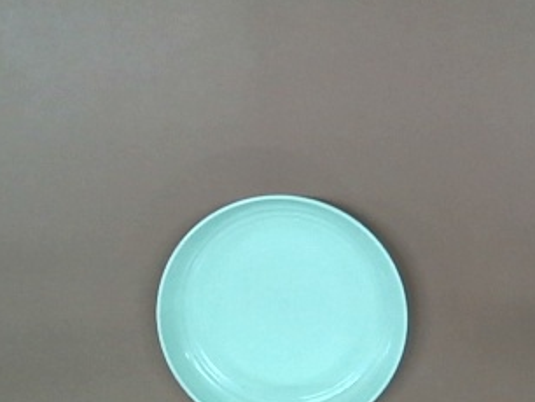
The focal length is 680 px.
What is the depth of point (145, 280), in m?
0.561
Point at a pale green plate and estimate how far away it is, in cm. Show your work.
Pixel: (280, 298)
Opposite edges: (158, 316), (406, 316)
Size in the image = 406 − 158 = 248 px
True size ≈ 19.8 cm
Distance from the camera = focal length × true size / size in the image = 680 × 19.8 / 248 = 54.3 cm
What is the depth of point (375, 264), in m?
0.536
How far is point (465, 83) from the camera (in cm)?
52.6
